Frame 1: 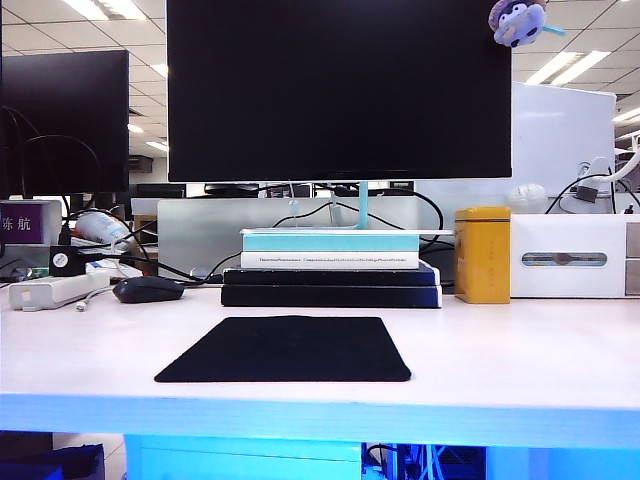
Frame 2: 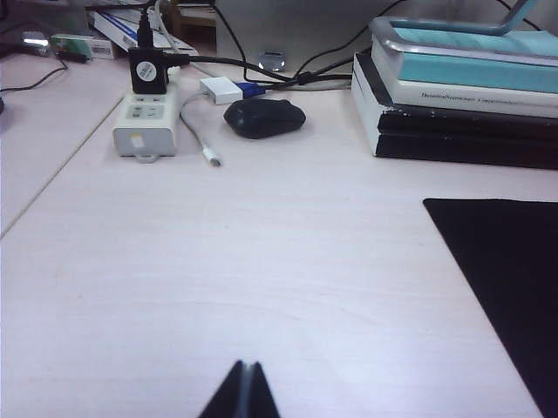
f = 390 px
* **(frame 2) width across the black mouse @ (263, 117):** 4.5 cm
